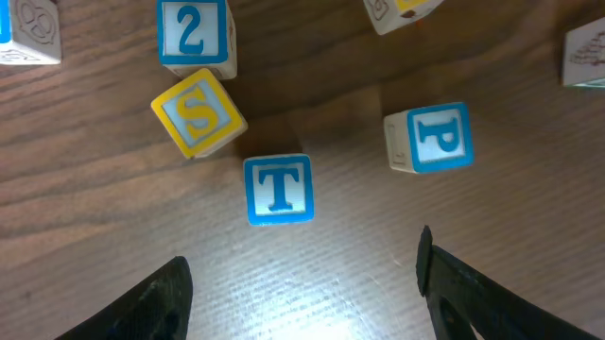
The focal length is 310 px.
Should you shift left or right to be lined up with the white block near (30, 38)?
left
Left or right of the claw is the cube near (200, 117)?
left
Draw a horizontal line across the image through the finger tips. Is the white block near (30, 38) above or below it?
above
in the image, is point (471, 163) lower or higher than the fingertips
higher
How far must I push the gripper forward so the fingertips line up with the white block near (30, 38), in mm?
77
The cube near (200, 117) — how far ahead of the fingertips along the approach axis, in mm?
61
